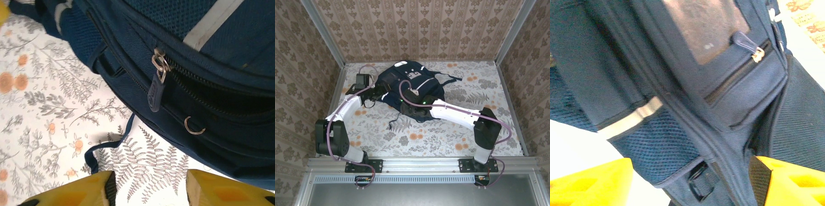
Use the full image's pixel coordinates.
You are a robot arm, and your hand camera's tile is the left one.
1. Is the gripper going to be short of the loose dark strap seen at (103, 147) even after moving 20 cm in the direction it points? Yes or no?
no
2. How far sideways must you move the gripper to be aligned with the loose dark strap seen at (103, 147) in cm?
left: 5.9
